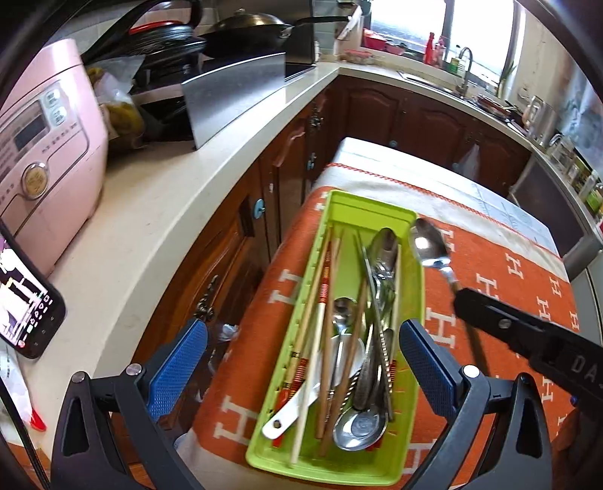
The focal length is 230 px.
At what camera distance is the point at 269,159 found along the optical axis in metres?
0.398

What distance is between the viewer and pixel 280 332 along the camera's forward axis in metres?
0.216

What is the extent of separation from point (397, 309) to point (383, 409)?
0.351 feet

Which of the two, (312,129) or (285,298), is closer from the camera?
(285,298)

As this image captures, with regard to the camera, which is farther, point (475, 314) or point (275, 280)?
point (275, 280)

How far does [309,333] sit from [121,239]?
7.58 inches

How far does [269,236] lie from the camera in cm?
52.5

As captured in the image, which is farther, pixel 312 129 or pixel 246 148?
pixel 312 129

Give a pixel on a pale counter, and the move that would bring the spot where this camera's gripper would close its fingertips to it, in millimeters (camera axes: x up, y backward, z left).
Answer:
(151, 225), offset (61, -36, 126)

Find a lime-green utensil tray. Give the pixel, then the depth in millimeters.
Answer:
(377, 212), 280 millimeters

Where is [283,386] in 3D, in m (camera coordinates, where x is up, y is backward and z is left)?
(-0.113, -0.178, 0.014)

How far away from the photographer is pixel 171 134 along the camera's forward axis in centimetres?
24.8

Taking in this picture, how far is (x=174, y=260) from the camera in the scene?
7.00 inches

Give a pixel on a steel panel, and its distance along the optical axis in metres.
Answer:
[233, 90], 0.258 metres

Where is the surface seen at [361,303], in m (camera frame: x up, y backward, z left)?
(-0.048, -0.225, -0.062)

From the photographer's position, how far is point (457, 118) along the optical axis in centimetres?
74.1

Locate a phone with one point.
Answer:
(26, 312)

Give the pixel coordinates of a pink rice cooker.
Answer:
[45,151]

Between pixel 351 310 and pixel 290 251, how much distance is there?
0.101 meters

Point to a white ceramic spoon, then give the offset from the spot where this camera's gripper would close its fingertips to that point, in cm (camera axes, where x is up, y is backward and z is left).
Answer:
(290, 411), offset (-8.6, -2.2, 0.7)

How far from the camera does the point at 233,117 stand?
0.949 ft

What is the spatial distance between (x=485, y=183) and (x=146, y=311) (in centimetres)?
143.3

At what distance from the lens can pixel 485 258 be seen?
0.284 metres
